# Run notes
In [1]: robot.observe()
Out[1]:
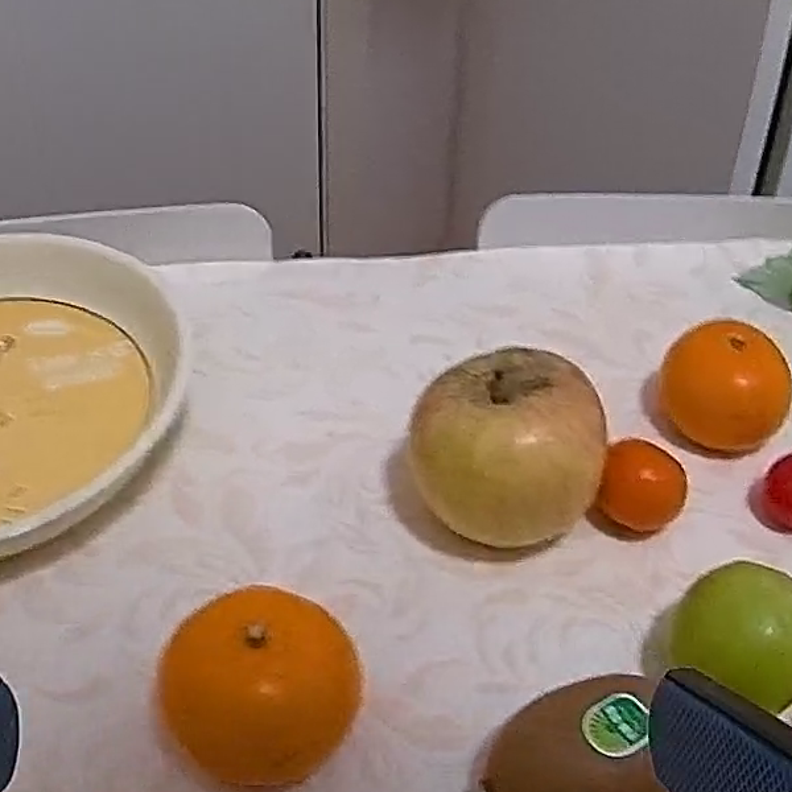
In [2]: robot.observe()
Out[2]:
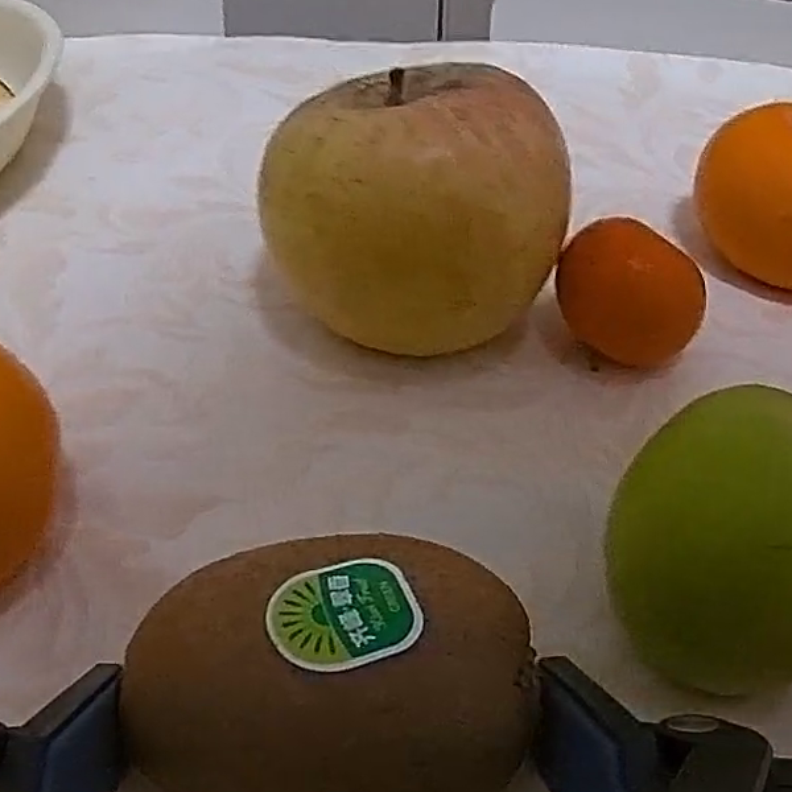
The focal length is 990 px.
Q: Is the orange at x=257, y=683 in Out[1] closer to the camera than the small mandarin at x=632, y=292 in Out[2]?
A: Nope.
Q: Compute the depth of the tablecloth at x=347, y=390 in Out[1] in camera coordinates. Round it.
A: 16 in.
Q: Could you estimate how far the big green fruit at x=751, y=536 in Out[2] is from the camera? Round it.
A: 6 in.
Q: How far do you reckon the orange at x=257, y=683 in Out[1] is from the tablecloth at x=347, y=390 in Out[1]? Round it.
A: 7 in.
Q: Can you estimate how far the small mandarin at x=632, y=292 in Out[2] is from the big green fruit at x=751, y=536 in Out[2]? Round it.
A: 3 in.
